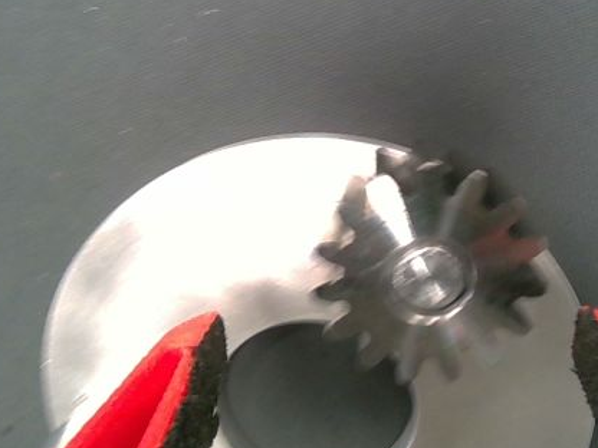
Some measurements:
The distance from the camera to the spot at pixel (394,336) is 10.8cm.
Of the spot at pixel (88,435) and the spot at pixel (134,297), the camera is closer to the spot at pixel (88,435).
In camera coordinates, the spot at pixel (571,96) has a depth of 11.6cm.
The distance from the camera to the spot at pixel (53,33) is 12.7cm.
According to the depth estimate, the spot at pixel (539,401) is 13.1cm from the camera.
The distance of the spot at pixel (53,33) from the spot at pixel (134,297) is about 6.3cm.
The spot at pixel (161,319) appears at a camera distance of 13.7cm.
